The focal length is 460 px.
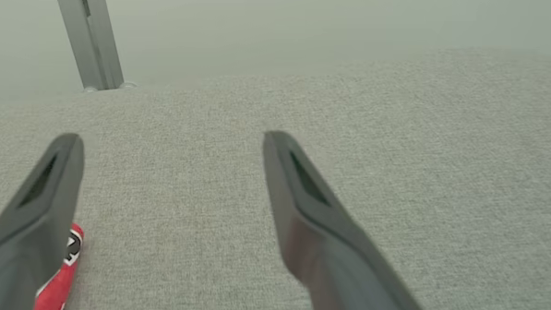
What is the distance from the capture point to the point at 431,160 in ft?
1.089

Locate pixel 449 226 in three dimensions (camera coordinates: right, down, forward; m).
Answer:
(0.091, 0.038, 0.285)

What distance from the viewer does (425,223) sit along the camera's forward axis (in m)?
0.285

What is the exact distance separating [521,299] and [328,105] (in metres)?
0.194

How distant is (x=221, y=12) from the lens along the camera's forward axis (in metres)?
0.708

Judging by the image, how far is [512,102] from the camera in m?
0.397

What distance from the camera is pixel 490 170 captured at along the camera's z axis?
1.067 ft

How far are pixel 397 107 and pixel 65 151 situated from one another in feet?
1.095

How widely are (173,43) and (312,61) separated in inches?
9.05

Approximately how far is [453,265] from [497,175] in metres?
0.085

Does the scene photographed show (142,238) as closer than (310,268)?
No

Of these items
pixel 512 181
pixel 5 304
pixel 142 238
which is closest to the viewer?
pixel 5 304

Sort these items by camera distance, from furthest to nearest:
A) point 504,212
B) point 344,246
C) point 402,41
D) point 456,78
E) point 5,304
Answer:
point 402,41 > point 456,78 > point 504,212 > point 344,246 > point 5,304

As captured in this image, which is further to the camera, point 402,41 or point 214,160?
point 402,41

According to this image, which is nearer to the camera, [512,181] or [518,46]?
[512,181]

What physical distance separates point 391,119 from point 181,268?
206 millimetres

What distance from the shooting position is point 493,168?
327 millimetres

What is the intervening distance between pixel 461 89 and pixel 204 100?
0.211 meters

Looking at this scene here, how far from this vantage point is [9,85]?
72.0 centimetres

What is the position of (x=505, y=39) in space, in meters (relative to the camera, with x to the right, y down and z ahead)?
(0.355, -0.187, 0.812)

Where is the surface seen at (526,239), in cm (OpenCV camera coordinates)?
(12.7, 4.3, 27.9)

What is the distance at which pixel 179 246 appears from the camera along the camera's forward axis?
10.41 inches

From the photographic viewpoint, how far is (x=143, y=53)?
28.60 inches
